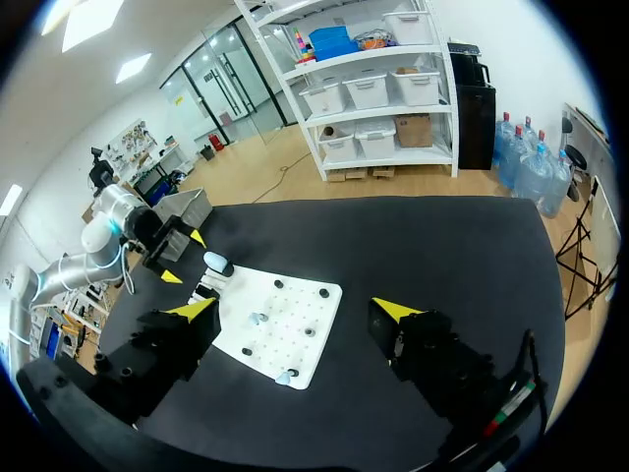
### Taking depth into account, what's the distance between the point at (288, 66) and the point at (256, 293)?
235 cm

### Taking depth into account, what's the distance between the point at (177, 77) and the point at (284, 152)?
356 cm

### Taking depth into account, what's the distance between the point at (308, 296) and the point at (402, 188)?
141 cm

### From the camera, how far is the point at (402, 188)?
142 cm

### How far off is the point at (308, 296) from whoever took this picture?
30 cm

### For this image, determine the depth of the point at (256, 293).
34 cm

### Say whether the point at (284, 152) sits closer to the lens than the point at (288, 66) does. True or false?
false

